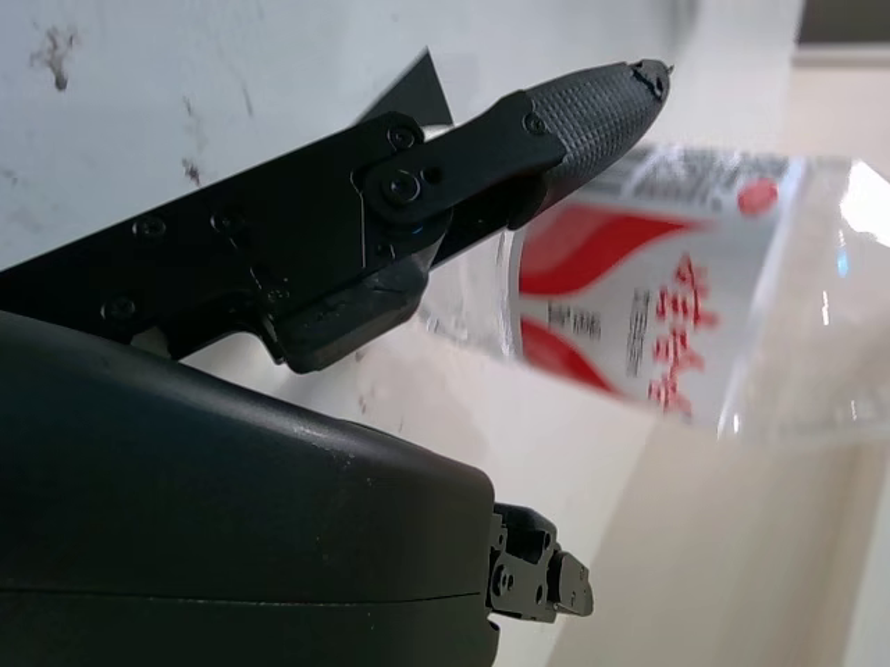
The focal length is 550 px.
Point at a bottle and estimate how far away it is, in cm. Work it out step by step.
Pixel: (629, 274)
Edge pixels: (652, 405), (672, 146)
Apparent span = √((672 − 652)² + (405 − 146)²) = 260 px
Physical span ≈ 6.6 cm
Depth = focal length × physical span / apparent span = 550 × 6.6 / 260 = 14.0 cm
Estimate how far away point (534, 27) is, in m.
0.245
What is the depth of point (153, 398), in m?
0.052
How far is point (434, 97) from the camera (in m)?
0.208
